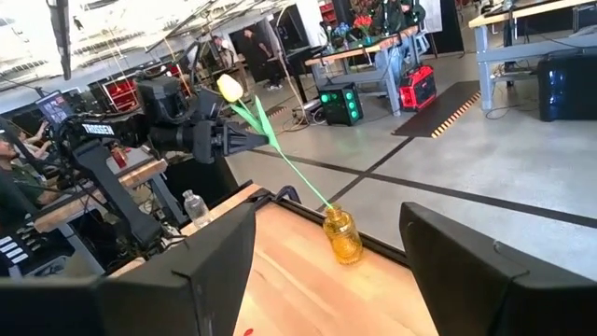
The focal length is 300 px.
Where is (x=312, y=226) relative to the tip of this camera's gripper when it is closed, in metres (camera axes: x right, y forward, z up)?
(0.028, 0.680, -0.136)

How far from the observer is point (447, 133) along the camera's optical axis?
2820 mm

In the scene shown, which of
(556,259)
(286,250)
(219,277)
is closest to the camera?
(219,277)

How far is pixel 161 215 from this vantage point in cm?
267.1

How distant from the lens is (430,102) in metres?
3.582

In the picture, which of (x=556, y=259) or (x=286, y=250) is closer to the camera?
(x=286, y=250)

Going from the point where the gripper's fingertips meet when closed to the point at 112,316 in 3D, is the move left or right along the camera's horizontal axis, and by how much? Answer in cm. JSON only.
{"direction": "left", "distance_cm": 3.2}

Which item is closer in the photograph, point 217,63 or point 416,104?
point 416,104

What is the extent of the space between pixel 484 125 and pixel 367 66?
152.6cm

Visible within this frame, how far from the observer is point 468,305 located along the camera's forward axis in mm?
71

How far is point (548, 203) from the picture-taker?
1692 mm

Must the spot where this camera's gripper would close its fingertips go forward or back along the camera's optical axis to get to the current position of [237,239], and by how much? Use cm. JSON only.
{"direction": "back", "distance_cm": 2.8}

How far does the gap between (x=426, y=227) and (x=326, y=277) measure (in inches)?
22.43

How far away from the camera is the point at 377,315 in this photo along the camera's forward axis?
1.658 feet

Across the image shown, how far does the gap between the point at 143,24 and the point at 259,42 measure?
1864 mm

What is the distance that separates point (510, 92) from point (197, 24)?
4589mm

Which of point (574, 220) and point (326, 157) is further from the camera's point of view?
point (326, 157)

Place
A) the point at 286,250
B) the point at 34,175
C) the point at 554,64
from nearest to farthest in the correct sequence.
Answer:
the point at 286,250 → the point at 34,175 → the point at 554,64

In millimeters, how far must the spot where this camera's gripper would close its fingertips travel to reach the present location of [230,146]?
442

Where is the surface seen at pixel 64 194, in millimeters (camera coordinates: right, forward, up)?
(-1454, 1876, -174)

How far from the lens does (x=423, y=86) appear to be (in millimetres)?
3473

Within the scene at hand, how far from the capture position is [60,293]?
34 millimetres

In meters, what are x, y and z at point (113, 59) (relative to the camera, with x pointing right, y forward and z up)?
(-2.895, 4.723, 1.690)

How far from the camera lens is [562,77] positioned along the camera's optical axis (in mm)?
2228

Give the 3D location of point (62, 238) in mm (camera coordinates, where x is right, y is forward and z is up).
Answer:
(-1467, 1877, -449)

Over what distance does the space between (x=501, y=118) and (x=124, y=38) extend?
5.243 m

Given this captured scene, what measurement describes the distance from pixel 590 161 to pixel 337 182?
1.708 meters
